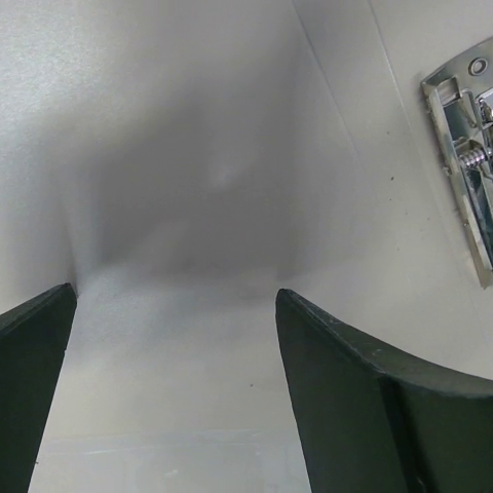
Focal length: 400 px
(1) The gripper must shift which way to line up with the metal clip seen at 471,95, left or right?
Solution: right
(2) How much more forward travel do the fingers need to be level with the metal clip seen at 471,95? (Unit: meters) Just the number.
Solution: 0.050
